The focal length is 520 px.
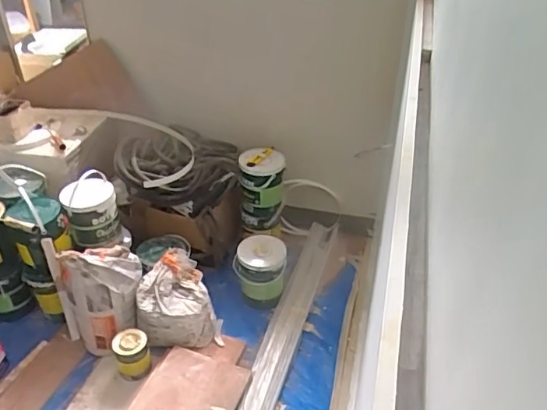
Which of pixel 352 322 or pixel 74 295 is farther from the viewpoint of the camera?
pixel 352 322

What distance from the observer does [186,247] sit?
193.5 centimetres

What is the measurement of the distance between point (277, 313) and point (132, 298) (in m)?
0.502

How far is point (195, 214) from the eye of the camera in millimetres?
1997

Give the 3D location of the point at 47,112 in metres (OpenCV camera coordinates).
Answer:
(-0.932, -0.380, 2.134)

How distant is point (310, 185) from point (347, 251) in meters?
0.308

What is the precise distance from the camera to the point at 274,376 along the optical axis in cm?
161.8

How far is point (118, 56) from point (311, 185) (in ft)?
3.596

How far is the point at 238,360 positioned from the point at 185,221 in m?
0.580

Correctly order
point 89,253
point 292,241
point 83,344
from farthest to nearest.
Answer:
point 292,241 > point 83,344 > point 89,253

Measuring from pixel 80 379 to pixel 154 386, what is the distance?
0.309m

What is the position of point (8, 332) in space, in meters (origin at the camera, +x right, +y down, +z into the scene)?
(-0.928, 0.447, 1.817)

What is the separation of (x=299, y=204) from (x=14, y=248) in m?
1.034

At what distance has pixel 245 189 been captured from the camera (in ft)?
6.407

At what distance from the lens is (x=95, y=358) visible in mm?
1762

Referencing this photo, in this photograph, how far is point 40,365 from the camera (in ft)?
5.797

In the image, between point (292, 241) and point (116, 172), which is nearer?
point (116, 172)

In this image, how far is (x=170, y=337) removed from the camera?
1732 millimetres

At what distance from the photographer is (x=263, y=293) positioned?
6.135ft

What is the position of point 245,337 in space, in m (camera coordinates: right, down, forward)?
(-0.106, 0.494, 1.928)

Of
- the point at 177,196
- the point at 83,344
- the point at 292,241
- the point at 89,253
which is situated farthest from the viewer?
the point at 292,241

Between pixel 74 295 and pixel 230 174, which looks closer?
pixel 74 295

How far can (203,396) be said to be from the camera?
5.191 feet
